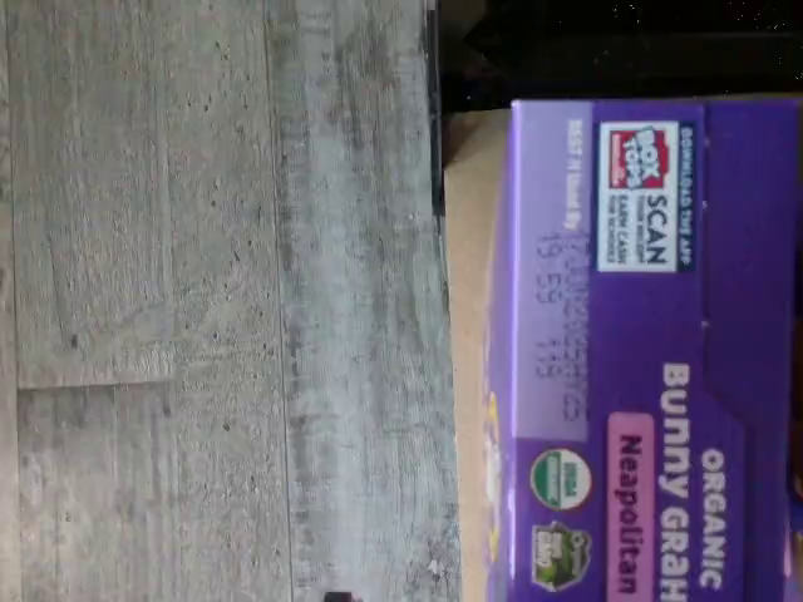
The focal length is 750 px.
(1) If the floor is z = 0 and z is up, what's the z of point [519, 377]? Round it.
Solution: 27 cm.
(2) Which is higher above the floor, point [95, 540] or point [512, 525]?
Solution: Point [512, 525].
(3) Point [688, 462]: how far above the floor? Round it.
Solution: 28 cm.
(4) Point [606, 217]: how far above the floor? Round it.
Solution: 28 cm.
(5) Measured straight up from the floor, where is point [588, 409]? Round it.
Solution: 27 cm.
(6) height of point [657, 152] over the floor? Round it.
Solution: 28 cm.
